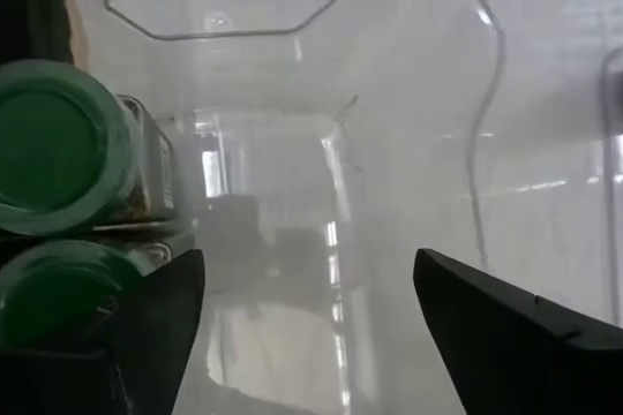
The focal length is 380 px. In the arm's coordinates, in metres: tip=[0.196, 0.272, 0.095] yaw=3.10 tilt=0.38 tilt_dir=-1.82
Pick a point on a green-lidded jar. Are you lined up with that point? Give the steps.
Green-lidded jar: at (43, 131)
Going straight down, the gripper lands at: (286, 240)
Gap right in the picture: about -0.071 m
Gap up in the picture: about 0.036 m
Picture right, in the arm's axes = (cos(yaw), sin(yaw)) = (cos(3.10), sin(3.10)) = (-0.999, 0.042)
Picture up, in the arm's axes = (-sin(yaw), cos(yaw)) = (-0.042, -0.999)
Move = gap right * picture right + gap up * picture up = -0.071 * (-0.999, 0.042) + 0.036 * (-0.042, -0.999) = (0.069, -0.039) m
Goal = tip + move = (0.196, 0.272) + (0.069, -0.039) = (0.265, 0.233) m
Distance to move = sqrt(0.069^2 + (-0.039)^2) = 0.079 m
Lined up (within 0.02 m)? 0.079 >= 0.02, so no
